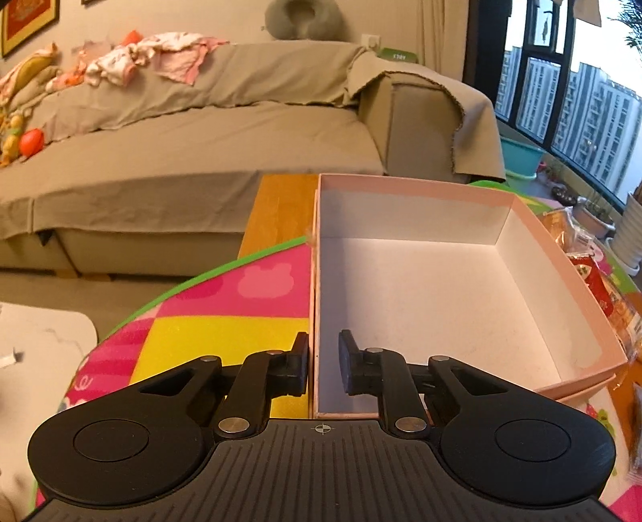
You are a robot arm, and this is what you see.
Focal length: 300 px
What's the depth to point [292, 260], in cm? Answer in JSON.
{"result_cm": 27.0}
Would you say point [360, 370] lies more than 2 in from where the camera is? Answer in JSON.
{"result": true}
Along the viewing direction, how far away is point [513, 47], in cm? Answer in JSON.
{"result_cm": 230.3}
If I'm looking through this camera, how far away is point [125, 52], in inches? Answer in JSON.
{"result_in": 33.4}
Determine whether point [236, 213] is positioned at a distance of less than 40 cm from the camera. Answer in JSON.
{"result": false}
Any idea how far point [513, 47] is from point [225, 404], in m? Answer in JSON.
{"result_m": 4.189}
